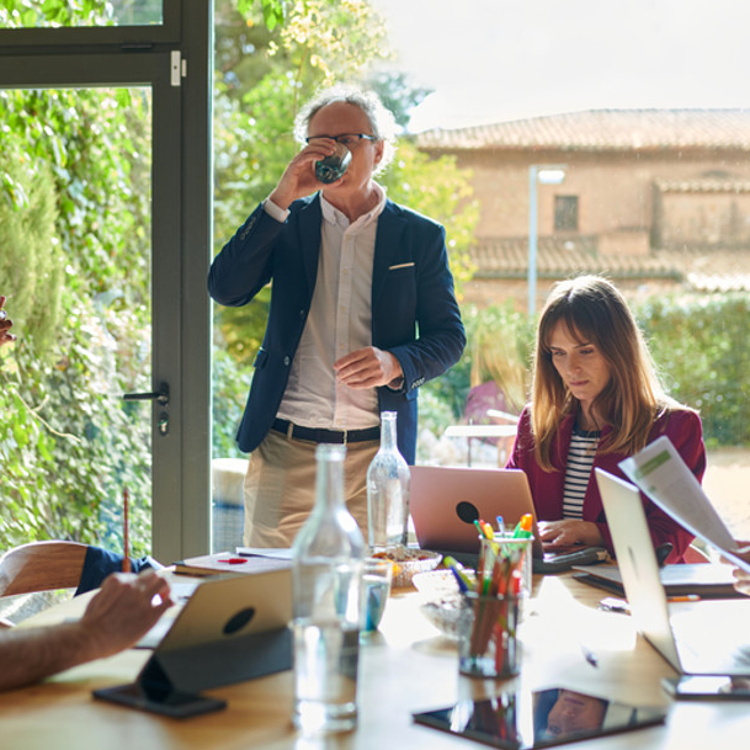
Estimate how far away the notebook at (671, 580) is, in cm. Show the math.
Edge pixels: (574, 577), (734, 577)
Real span ≈ 27.7 cm
Span in pixels = 734 − 574 = 160 px
Focal length ≈ 1060 px
Depth = focal length × real span ÷ span in pixels = 1060 × 27.7 ÷ 160 = 183.5 cm
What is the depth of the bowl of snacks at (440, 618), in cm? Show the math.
Edge pixels: (456, 592), (456, 641)
Real span ≈ 6.8 cm
Span in pixels = 641 − 592 = 49 px
Depth = focal length × real span ÷ span in pixels = 1060 × 6.8 ÷ 49 = 147.1 cm
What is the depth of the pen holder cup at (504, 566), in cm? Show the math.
Edge pixels: (504, 536), (504, 596)
Real span ≈ 7.7 cm
Span in pixels = 596 − 536 = 60 px
Depth = focal length × real span ÷ span in pixels = 1060 × 7.7 ÷ 60 = 136.0 cm
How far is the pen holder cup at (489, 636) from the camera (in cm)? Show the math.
Edge pixels: (489, 596), (489, 678)
Real span ≈ 10.0 cm
Span in pixels = 678 − 596 = 82 px
Depth = focal length × real span ÷ span in pixels = 1060 × 10.0 ÷ 82 = 129.3 cm
